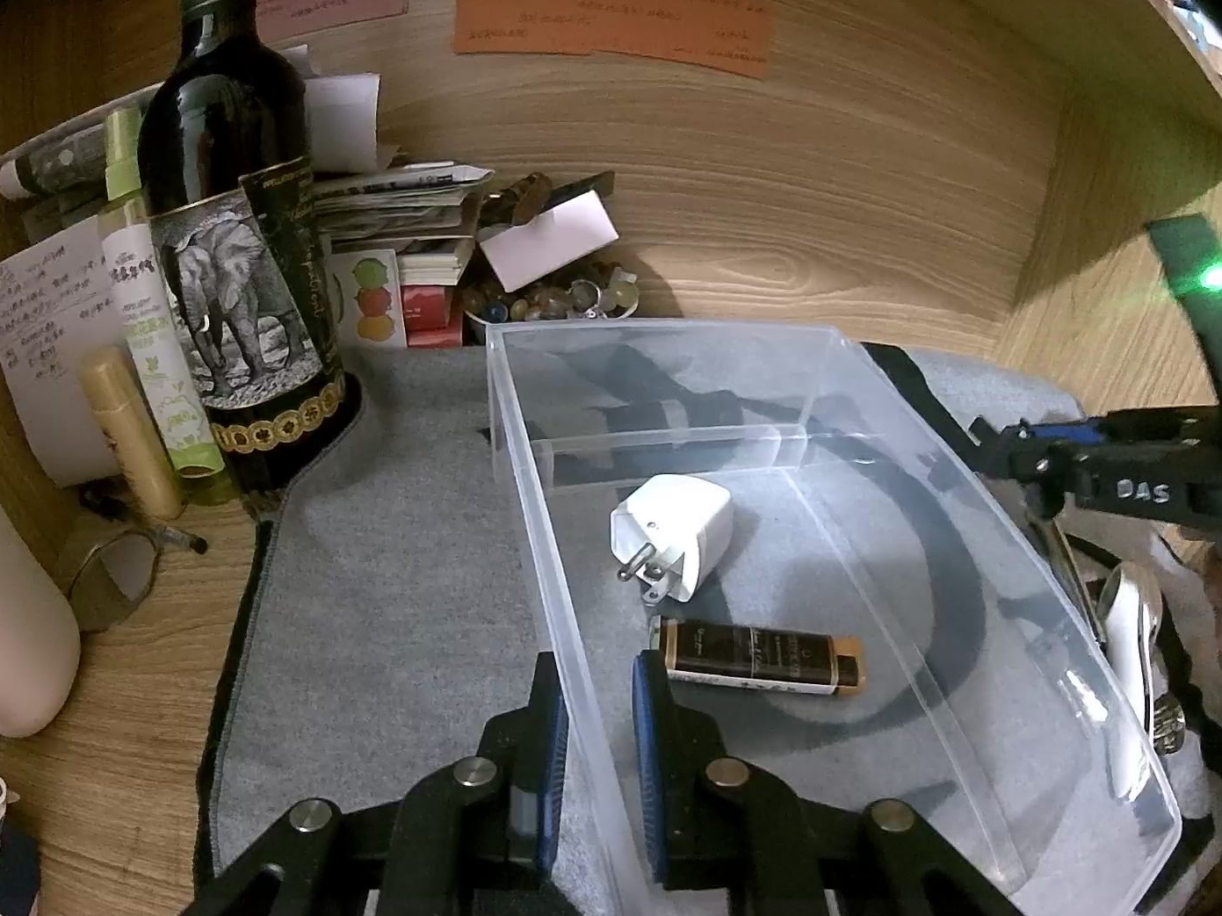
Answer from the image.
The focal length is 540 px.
In image coordinates where y increases downward, which object has the smaller y value: the wine bottle located at x=242, y=299 or the brown-and-black lighter located at x=761, y=659?
Answer:
the wine bottle
Someone behind the camera is looking at the wine bottle located at x=242, y=299. Which way should they turn their head to see the brown-and-black lighter located at x=761, y=659, right or left?
Answer:
right
The arm must reach the wine bottle located at x=242, y=299, starting from the brown-and-black lighter located at x=761, y=659; which direction across the image is that, right or left?
Answer:
left
In a top-to-bottom list of what's in the photo, would the white plug adapter located at x=673, y=537 be placed after the wine bottle located at x=242, y=299?
Answer:
yes
